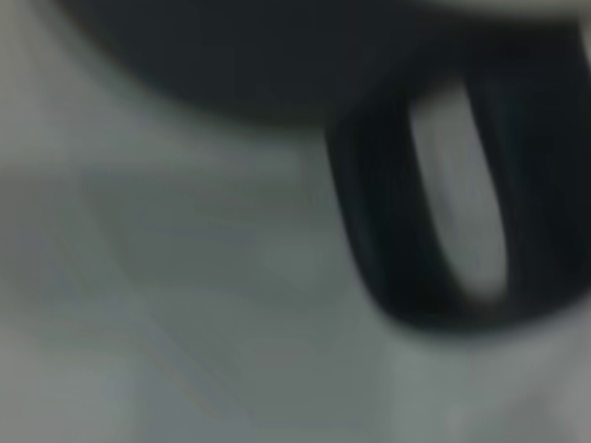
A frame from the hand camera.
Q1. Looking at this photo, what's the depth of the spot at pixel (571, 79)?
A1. about 0.209 m

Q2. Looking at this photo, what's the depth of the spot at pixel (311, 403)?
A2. about 0.196 m

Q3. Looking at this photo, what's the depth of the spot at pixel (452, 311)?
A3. about 0.204 m

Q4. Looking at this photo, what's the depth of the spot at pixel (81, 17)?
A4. about 0.181 m

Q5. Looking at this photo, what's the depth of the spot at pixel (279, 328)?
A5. about 0.194 m

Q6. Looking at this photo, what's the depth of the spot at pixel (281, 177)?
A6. about 0.193 m

